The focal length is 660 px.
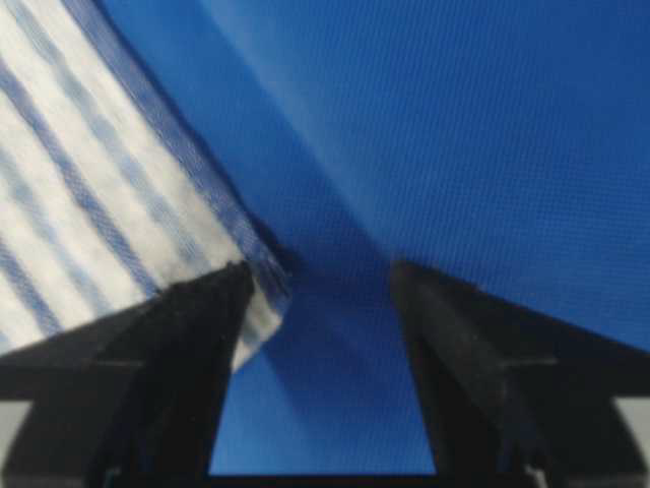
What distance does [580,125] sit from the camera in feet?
0.470

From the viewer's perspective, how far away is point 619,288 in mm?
143

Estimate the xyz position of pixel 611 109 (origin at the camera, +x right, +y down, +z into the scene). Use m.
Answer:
(0.063, -0.031, 0.142)

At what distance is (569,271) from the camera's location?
14.4cm

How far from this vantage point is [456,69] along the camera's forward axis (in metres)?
0.146

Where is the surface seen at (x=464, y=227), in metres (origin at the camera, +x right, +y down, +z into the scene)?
(0.032, -0.006, 0.146)

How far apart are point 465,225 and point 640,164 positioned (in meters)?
0.039

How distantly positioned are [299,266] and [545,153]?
0.060 m

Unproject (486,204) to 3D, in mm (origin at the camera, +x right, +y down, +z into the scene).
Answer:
(37, -11, 146)

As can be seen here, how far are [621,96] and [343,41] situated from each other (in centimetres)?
6.1

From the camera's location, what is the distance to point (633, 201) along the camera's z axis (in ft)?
0.467

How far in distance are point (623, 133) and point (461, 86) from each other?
3.6 cm

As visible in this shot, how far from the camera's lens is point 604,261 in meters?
0.143

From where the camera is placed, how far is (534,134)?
14.4 cm

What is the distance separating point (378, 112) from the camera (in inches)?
5.81

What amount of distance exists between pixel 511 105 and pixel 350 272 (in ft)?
0.168

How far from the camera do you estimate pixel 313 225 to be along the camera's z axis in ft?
0.494
